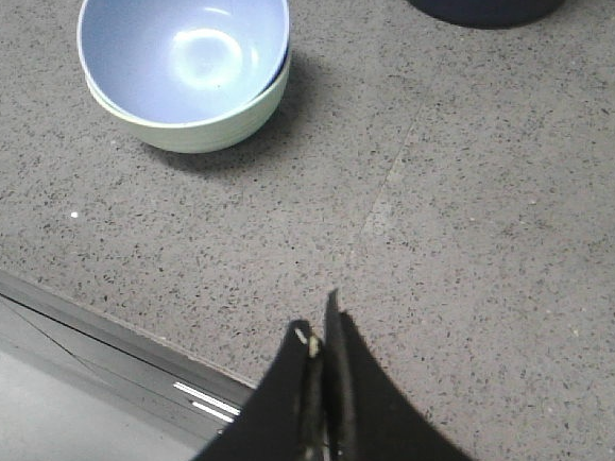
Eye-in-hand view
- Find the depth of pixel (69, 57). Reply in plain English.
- Pixel (69, 57) sits 425 millimeters from the camera.
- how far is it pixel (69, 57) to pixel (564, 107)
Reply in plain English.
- The 3D distance between pixel (69, 57) and pixel (564, 107) comes to 384 millimeters.
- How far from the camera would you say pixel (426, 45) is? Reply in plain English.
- Pixel (426, 45) appears at a camera distance of 415 millimeters.
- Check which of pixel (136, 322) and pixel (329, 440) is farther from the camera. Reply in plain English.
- Between pixel (136, 322) and pixel (329, 440), the object deeper in the scene is pixel (136, 322).
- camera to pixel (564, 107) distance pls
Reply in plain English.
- In this image, the depth of pixel (564, 107) is roughly 374 millimeters.
